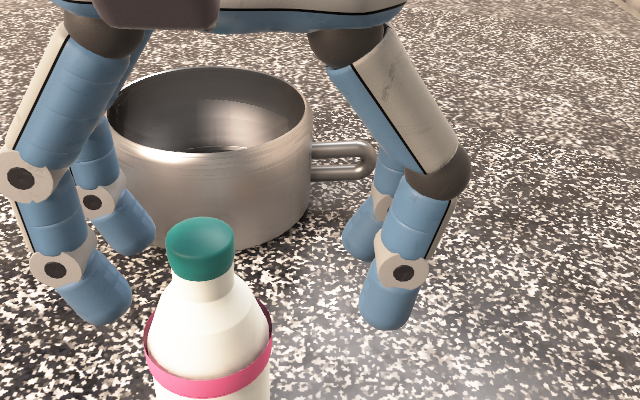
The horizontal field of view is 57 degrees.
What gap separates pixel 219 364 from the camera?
10.56 inches

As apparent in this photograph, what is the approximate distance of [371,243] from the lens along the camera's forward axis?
0.223 m

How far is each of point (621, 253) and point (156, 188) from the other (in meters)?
0.418

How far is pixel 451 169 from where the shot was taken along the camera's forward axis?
6.39 inches

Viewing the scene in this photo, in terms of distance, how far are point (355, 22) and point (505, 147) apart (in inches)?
23.57

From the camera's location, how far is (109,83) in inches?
5.93

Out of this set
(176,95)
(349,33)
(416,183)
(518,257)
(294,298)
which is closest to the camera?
(349,33)

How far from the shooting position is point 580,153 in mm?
689

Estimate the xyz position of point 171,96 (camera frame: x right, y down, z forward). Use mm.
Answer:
(-154, -107, 606)

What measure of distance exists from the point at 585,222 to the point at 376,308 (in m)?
0.453

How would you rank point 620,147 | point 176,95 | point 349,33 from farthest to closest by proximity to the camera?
point 620,147 → point 176,95 → point 349,33

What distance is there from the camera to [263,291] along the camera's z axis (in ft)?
1.564

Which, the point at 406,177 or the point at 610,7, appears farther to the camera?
the point at 610,7

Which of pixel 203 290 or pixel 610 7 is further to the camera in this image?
pixel 610 7

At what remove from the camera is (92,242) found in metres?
0.191

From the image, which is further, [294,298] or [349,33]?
[294,298]

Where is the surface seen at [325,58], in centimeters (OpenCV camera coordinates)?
(0.1, -3.5, 14.5)

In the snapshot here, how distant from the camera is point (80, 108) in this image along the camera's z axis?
15.1cm

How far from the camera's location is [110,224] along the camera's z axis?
21.7 centimetres

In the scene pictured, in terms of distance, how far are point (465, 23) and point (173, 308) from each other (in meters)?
0.951

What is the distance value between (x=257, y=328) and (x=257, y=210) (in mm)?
222

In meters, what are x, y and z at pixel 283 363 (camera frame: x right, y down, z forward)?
(-0.026, 0.116, 0.417)

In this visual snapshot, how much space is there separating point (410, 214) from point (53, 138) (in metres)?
0.100
